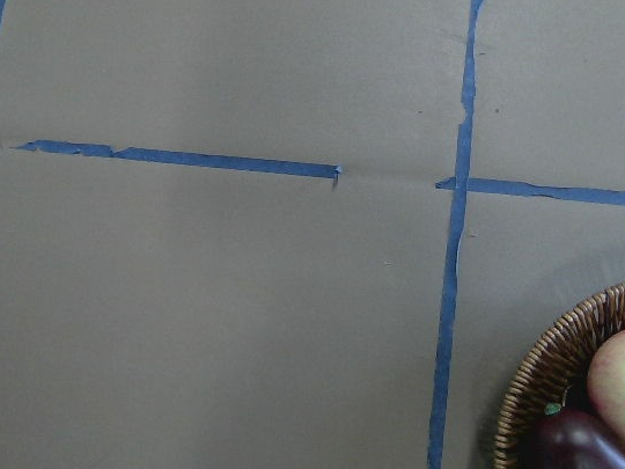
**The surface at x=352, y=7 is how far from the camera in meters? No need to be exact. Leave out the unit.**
0.43

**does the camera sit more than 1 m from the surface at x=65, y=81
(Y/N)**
N

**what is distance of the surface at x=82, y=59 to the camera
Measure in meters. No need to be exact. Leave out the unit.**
0.44

